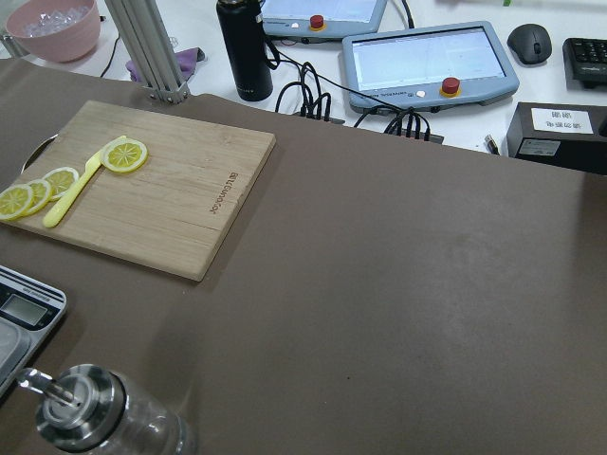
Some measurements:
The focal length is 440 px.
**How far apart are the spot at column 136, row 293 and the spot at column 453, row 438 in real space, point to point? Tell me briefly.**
About 36.9 cm, straight-line.

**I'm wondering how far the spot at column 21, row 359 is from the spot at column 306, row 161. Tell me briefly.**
Somewhere around 40.5 cm.

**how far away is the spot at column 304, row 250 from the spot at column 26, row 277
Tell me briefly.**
Around 32.9 cm.

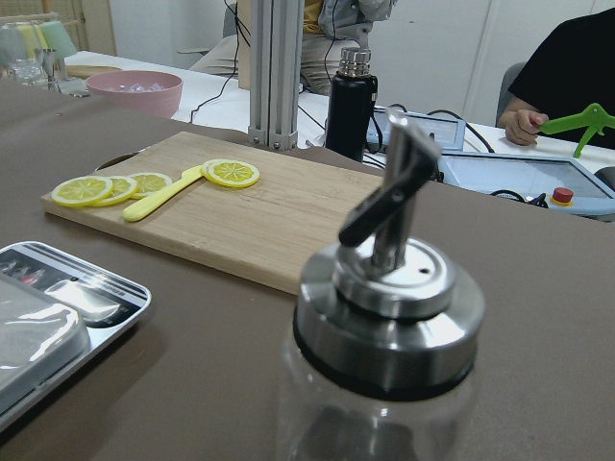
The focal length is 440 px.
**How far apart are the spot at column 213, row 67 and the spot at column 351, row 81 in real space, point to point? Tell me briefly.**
About 99.9 cm, straight-line.

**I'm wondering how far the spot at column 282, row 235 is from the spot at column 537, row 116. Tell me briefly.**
Somewhere around 86.7 cm.

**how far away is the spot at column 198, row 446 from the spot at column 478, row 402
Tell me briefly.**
Around 17.8 cm.

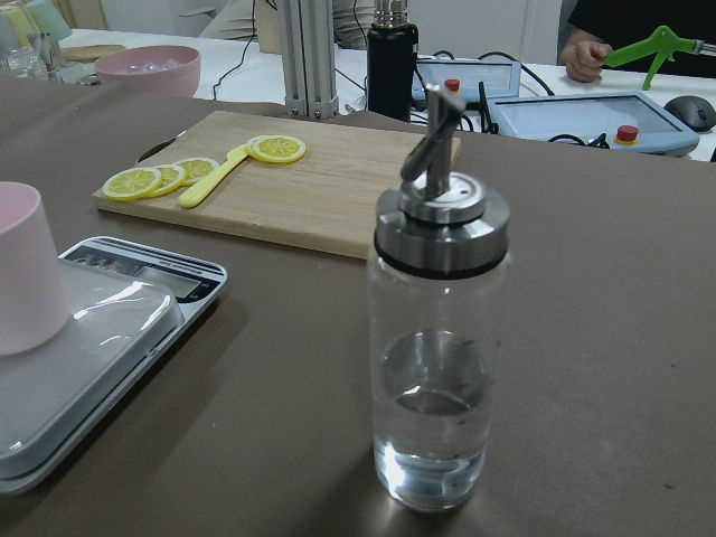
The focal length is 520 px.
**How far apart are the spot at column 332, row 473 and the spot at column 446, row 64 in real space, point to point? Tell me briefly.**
About 103.5 cm, straight-line.

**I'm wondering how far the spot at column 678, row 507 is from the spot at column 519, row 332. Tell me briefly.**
Somewhere around 14.0 cm.

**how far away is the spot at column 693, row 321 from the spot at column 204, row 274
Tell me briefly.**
Around 36.8 cm.

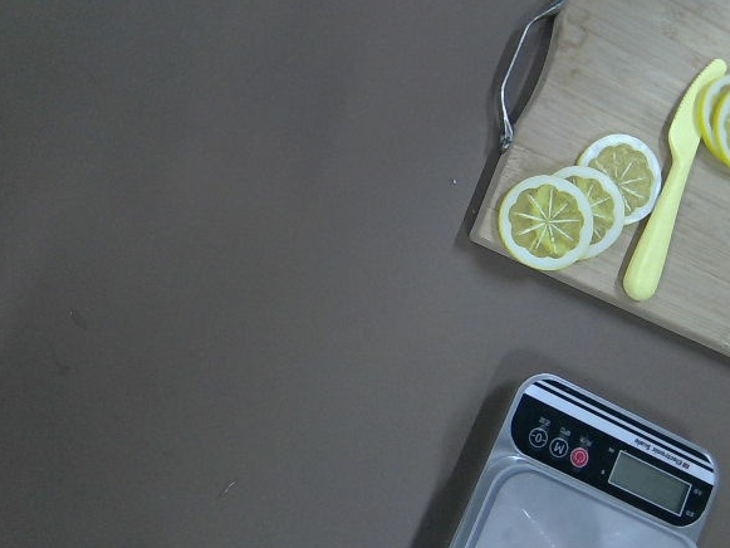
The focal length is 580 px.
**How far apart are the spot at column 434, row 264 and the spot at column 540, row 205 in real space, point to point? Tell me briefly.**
About 7.4 cm, straight-line.

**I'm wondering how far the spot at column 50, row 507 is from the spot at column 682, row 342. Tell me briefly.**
Somewhere around 40.7 cm.

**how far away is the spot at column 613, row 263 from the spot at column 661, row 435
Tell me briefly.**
Around 11.2 cm.

